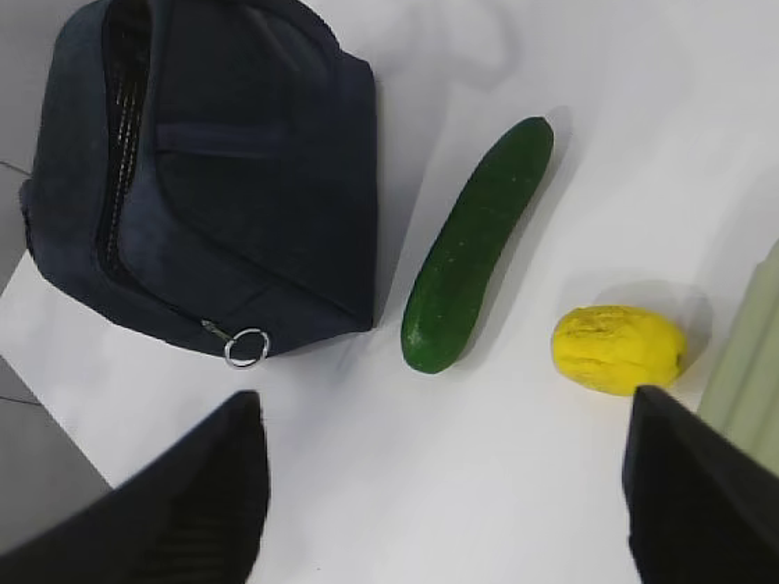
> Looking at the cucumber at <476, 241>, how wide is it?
roughly 3.9 cm
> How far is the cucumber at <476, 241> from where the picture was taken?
roughly 41.3 cm
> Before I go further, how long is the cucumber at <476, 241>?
roughly 17.3 cm
